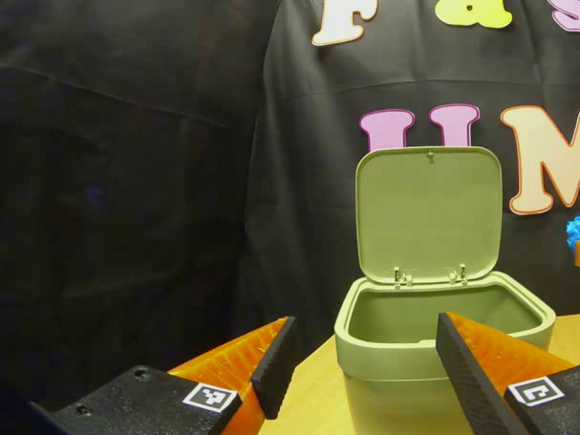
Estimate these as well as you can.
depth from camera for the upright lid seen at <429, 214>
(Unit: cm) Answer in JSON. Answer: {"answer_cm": 35.7}
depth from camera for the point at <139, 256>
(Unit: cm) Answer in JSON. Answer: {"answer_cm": 55.1}
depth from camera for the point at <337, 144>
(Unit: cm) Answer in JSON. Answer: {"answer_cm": 81.5}
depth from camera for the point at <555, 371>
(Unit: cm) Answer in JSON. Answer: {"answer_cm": 6.3}
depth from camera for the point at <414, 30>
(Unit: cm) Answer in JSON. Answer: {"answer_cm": 64.3}
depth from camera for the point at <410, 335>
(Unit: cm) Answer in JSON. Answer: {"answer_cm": 40.9}
